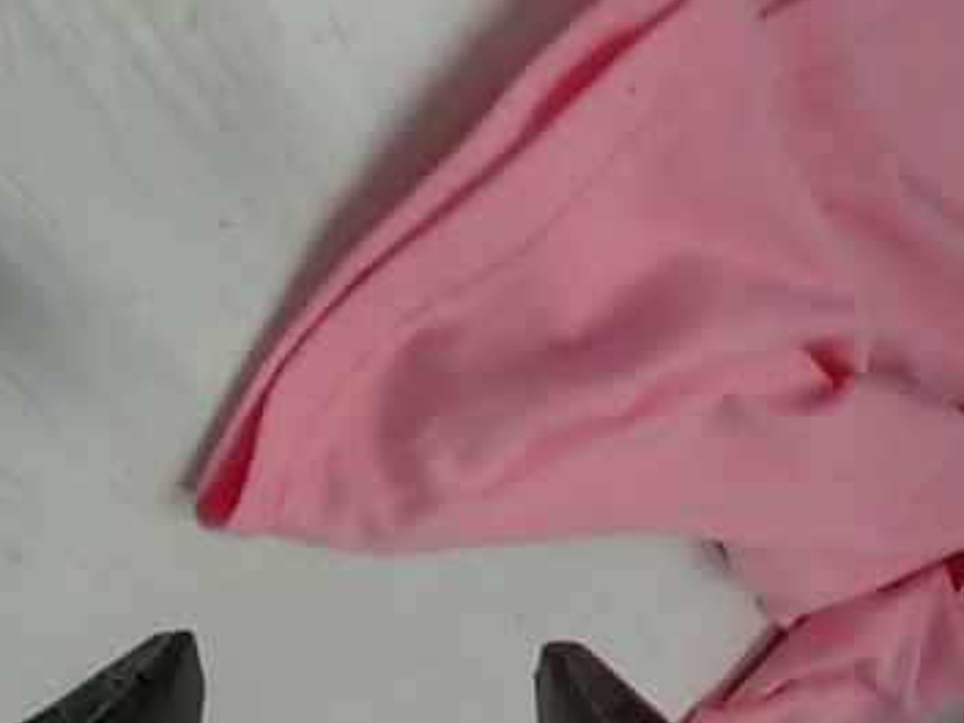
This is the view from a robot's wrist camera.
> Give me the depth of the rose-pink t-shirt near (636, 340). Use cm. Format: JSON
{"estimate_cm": 21.6}
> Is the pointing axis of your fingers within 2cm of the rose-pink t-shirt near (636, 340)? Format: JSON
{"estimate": false}
